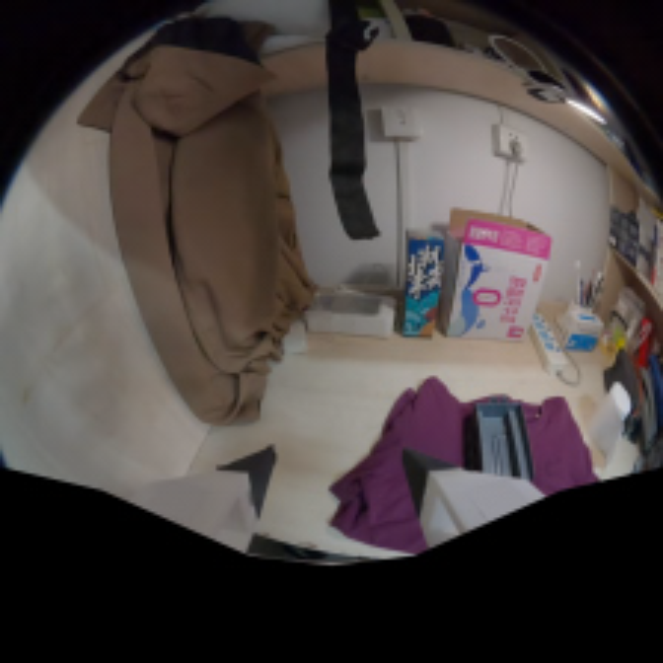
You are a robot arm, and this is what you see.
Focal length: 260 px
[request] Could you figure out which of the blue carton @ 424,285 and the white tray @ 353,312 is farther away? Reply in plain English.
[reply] Given the blue carton @ 424,285 and the white tray @ 353,312, the farther one from the lens is the white tray.
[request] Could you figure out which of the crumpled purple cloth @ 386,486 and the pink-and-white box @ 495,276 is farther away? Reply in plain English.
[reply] Given the crumpled purple cloth @ 386,486 and the pink-and-white box @ 495,276, the farther one from the lens is the pink-and-white box.
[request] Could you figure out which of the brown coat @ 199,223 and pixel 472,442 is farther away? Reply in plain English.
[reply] Given the brown coat @ 199,223 and pixel 472,442, the farther one from the lens is pixel 472,442.
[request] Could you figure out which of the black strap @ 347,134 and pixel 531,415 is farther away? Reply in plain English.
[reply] Given the black strap @ 347,134 and pixel 531,415, the farther one from the lens is pixel 531,415.
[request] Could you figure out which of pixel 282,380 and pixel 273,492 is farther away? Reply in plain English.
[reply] Given pixel 282,380 and pixel 273,492, the farther one from the lens is pixel 282,380.
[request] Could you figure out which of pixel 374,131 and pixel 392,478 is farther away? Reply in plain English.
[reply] Given pixel 374,131 and pixel 392,478, the farther one from the lens is pixel 374,131.
